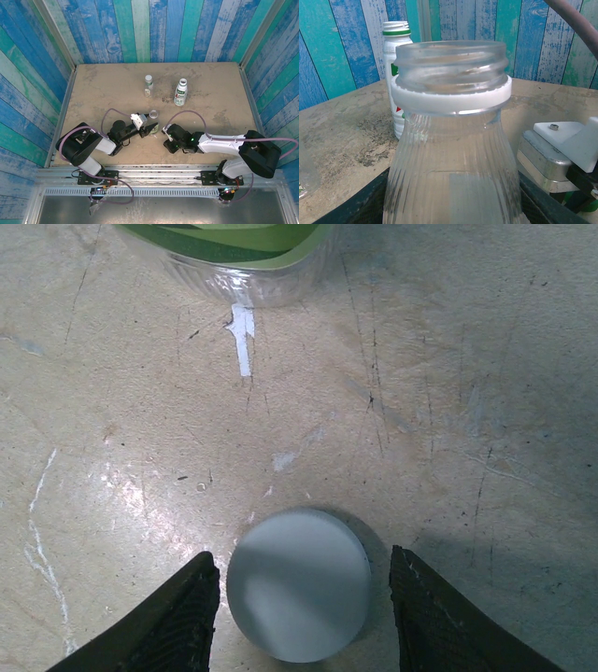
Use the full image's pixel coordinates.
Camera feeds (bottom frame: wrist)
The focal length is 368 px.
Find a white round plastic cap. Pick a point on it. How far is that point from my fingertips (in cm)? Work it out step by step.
Where the fingertips would meet: at (305, 570), depth ≈ 9.6 cm
White round plastic cap: at (298, 603), depth ≈ 8.6 cm
Ahead = object depth − fingertip depth = 8.6 − 9.6 = -1.0 cm
Right of the fingertips ≈ -0.2 cm
Down from the fingertips ≈ 0.5 cm
Total distance = √(ahead² + right² + down²) = √((-1.0)² + (-0.2)² + 0.5²) = 1.1 cm
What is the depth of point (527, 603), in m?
0.100
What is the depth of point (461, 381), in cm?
10.7
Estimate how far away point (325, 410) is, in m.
0.111
